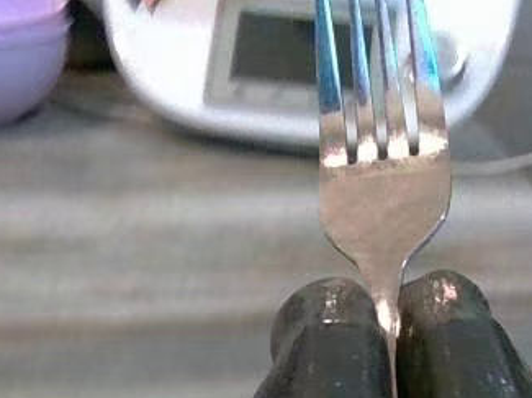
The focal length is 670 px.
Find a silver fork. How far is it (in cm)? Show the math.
Pixel: (383, 187)
Opposite edges: (322, 155), (448, 152)
Size in pixels = √((448 - 322)² + (155 - 152)²) = 126 px
Real size ≈ 2.3 cm
Distance from the camera = focal length · real size / size in pixels = 670 · 2.3 / 126 = 12.2 cm
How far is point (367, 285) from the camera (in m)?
0.109
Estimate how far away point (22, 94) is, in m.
0.428
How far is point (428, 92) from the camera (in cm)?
12.7
